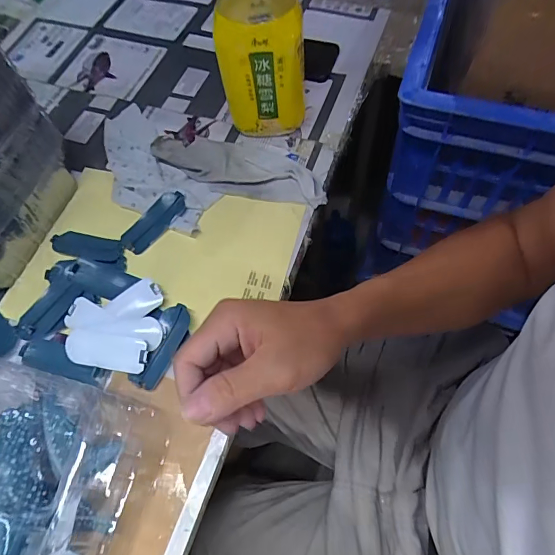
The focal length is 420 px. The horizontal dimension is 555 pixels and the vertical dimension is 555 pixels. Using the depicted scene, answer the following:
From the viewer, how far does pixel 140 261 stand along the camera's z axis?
0.453 m

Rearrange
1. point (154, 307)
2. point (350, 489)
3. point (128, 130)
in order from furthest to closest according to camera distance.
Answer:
1. point (128, 130)
2. point (350, 489)
3. point (154, 307)

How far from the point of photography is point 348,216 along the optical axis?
1021 millimetres

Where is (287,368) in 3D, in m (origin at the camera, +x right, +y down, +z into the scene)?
(0.007, 0.058, 0.264)

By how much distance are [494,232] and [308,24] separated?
427mm

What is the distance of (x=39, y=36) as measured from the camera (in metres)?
0.663

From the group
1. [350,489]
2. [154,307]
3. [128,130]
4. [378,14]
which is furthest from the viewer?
[378,14]

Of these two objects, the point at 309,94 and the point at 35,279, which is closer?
the point at 35,279

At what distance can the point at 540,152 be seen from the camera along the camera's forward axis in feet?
1.375

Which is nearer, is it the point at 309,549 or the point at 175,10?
the point at 309,549

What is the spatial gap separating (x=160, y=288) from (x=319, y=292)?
75.7 centimetres

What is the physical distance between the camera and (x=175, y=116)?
564mm

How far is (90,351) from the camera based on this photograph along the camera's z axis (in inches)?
15.83

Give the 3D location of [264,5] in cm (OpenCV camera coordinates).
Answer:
(-1.5, -32.2, 49.1)

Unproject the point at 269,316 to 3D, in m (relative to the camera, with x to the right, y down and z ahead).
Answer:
(-0.005, 0.027, 0.286)

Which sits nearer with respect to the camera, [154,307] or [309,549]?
[154,307]

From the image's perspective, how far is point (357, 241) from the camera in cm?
109.7

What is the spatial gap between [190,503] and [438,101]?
1.439 feet

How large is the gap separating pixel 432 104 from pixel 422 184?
0.469 feet

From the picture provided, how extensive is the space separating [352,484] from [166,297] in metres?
0.298

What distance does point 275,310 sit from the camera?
0.957 feet

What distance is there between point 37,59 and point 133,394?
555 millimetres

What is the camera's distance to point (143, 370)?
0.391 m
